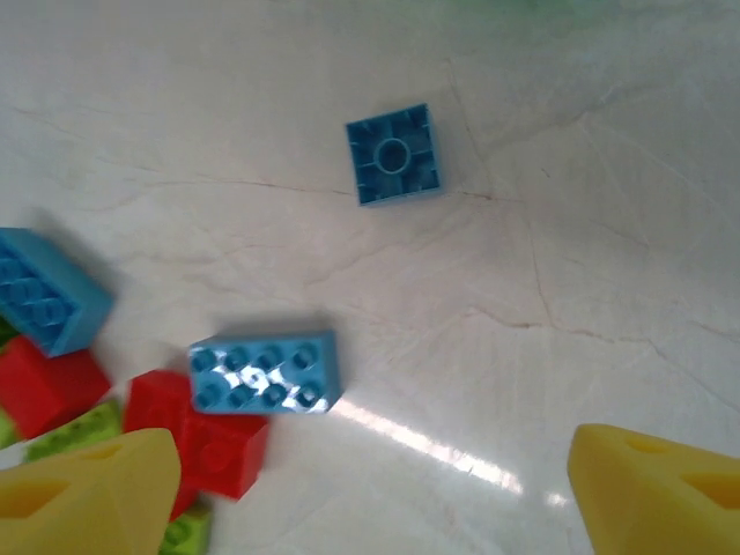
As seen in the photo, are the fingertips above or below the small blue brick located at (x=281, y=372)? below
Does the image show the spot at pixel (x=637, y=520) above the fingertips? nope
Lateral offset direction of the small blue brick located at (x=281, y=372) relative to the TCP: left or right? left
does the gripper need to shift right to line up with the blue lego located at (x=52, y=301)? nope
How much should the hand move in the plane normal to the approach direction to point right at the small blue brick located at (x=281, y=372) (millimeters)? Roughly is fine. left: 37 and down: 48
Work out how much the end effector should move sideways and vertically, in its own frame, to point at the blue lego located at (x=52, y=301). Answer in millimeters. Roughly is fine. left: 152 and down: 33
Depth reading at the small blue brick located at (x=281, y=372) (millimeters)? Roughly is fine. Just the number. 192
